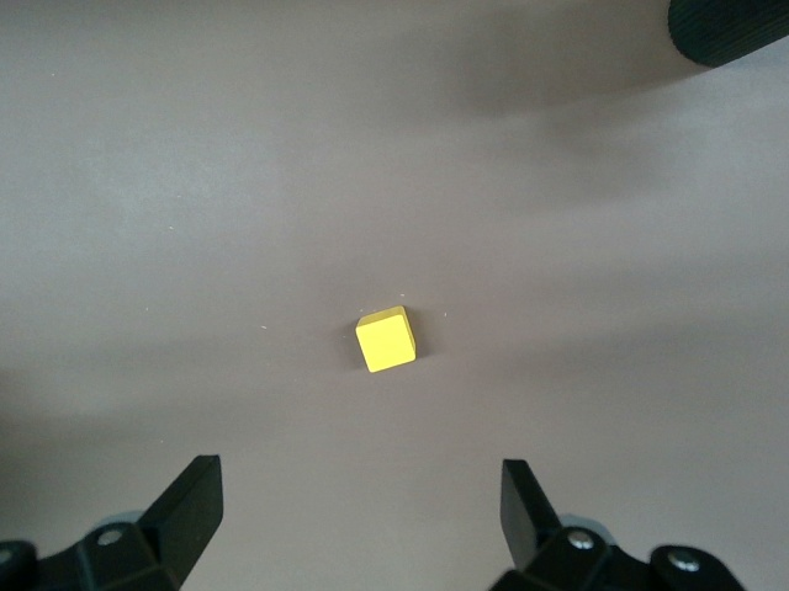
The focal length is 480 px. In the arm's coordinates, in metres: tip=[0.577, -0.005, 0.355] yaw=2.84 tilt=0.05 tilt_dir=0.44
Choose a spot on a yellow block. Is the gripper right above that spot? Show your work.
Yellow block: pixel (385, 335)
Where the gripper would land: (395, 305)
Gap right in the image ≈ -0.010 m
Gap up in the image ≈ -0.025 m
Image right, in the arm's axes = (cos(yaw), sin(yaw)) = (cos(2.84), sin(2.84)) = (-0.955, 0.297)
Image up, in the arm's axes = (-sin(yaw), cos(yaw)) = (-0.297, -0.955)
Move = gap right · image right + gap up · image up = -0.010 · (-0.955, 0.297) + (-0.025) · (-0.297, -0.955) = (0.017, 0.021) m
New position = tip + move = (0.577, -0.005) + (0.017, 0.021) = (0.594, 0.016) m
Length of the move = √(0.017² + 0.021²) = 0.027 m
Lined up (within 0.02 m)? 0.027 ≥ 0.02, so no
